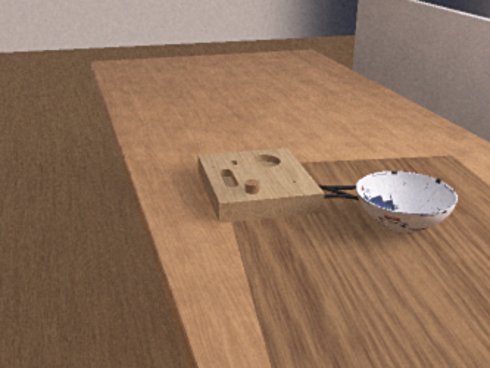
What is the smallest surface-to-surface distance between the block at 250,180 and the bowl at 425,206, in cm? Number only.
5.0
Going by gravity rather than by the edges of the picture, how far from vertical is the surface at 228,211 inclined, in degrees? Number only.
0
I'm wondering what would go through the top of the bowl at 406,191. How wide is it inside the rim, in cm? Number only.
13.8
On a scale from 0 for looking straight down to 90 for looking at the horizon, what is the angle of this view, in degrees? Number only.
65
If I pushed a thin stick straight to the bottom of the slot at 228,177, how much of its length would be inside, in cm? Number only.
1.3
